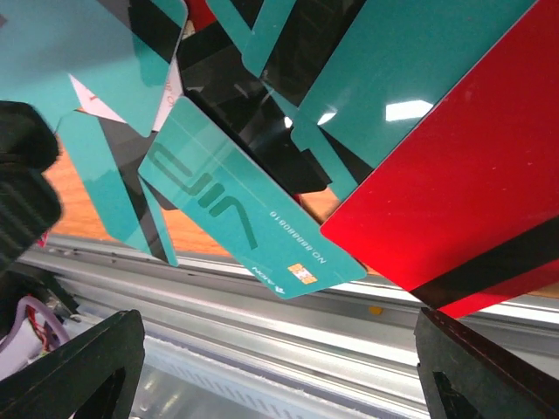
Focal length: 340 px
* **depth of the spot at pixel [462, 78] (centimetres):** 6.6
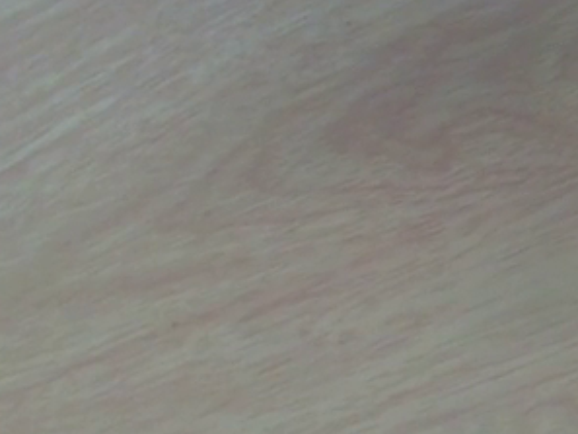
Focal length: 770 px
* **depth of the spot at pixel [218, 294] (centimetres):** 25.9
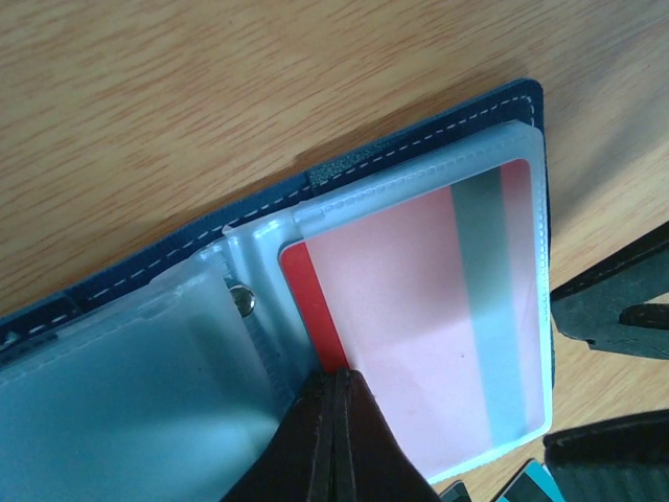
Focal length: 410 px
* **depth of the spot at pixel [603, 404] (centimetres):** 17.1
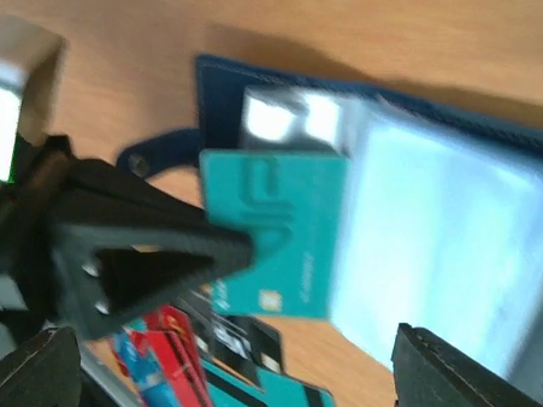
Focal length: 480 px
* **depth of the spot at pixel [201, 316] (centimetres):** 30.4
